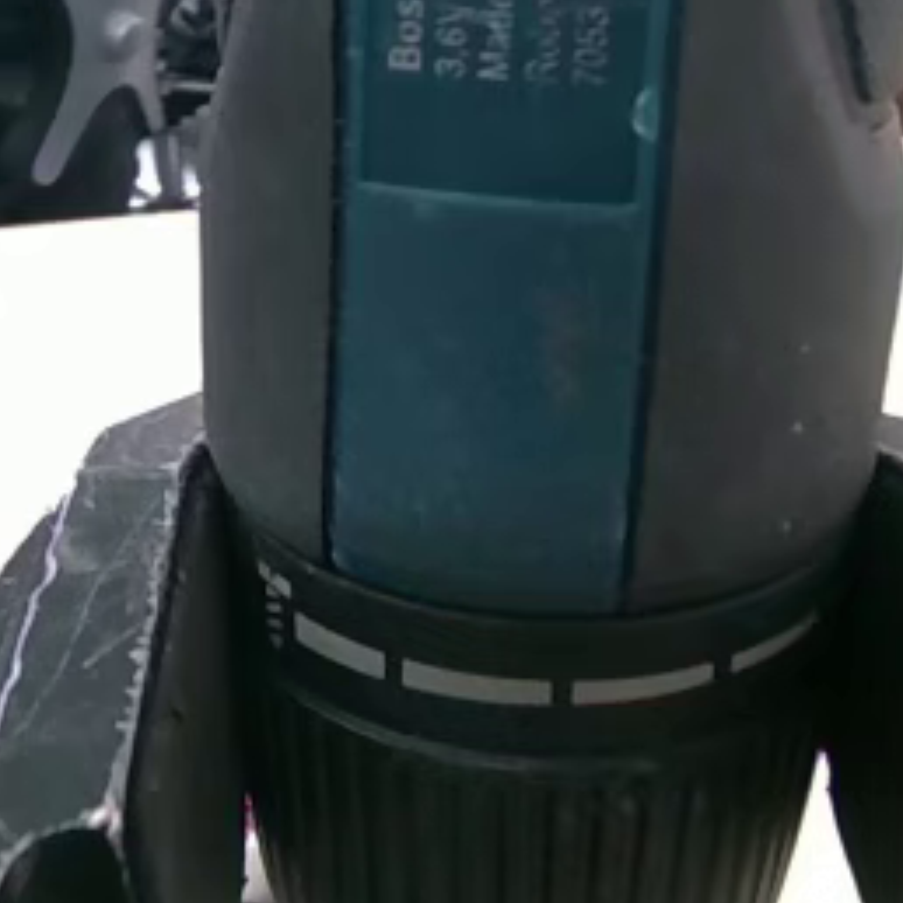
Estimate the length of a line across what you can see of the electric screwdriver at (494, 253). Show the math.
Physical size ≈ 3.4 cm
Endpoints: (204, 250), (900, 259)
Size in pixels = sqrt((900 - 204)^2 + (259 - 250)^2) = 696 px
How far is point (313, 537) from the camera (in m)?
0.070
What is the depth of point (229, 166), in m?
0.068
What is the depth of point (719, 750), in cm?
7.3
